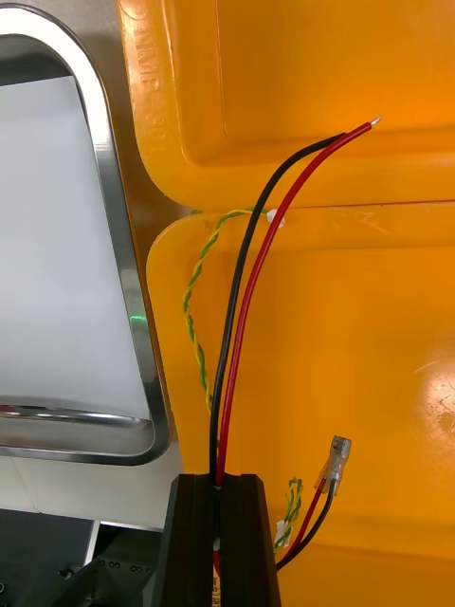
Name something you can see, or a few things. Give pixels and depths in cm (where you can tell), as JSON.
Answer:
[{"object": "yellow bins", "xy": [332, 84], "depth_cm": 16.6}, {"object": "metal terminal", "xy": [335, 449]}, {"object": "twisted yellow-green strand", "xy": [187, 306]}]

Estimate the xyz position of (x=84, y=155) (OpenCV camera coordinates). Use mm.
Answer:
(-71, -78, 195)

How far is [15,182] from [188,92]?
132 millimetres

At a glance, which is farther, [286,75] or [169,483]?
[169,483]

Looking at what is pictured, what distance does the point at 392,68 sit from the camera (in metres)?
0.160

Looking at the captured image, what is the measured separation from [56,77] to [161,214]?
8.1 centimetres

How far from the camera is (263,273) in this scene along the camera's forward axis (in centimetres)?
21.0

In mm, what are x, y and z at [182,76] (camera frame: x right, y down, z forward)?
(-12, -74, 121)

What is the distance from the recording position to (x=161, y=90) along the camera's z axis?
0.120 meters

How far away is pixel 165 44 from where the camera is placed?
115 millimetres

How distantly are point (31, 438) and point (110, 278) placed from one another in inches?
5.59

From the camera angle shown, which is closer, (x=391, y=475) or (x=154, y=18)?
(x=154, y=18)

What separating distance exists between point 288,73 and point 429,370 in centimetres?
17.7

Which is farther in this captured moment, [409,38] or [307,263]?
[307,263]

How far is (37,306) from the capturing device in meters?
0.245

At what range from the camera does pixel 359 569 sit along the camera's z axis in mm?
287

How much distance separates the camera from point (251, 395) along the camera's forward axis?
9.76 inches

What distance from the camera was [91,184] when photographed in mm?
202
